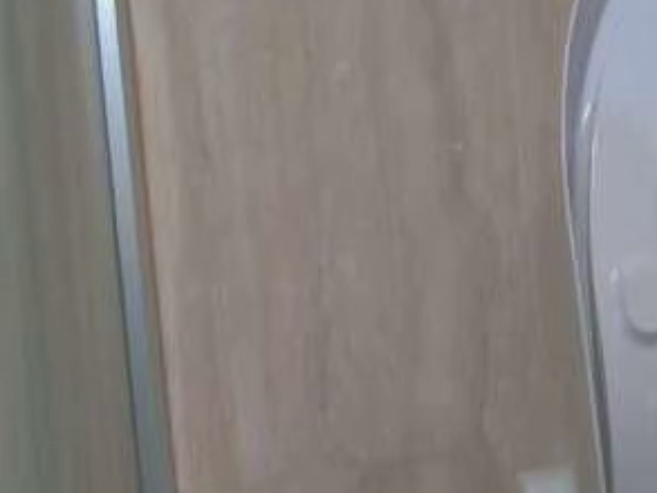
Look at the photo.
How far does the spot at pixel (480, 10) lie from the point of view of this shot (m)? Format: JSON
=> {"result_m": 0.854}
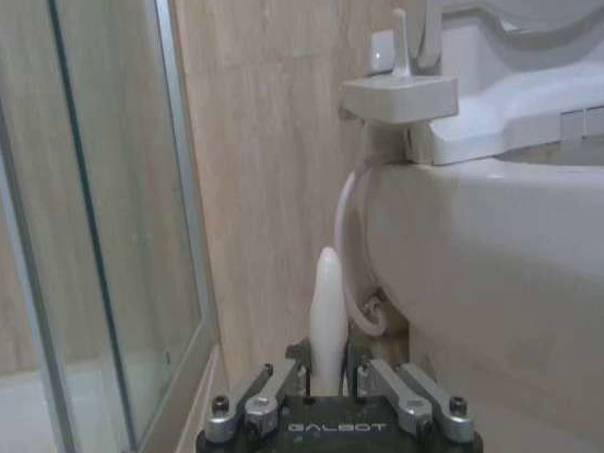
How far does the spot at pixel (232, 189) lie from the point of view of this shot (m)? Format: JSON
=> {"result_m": 0.775}
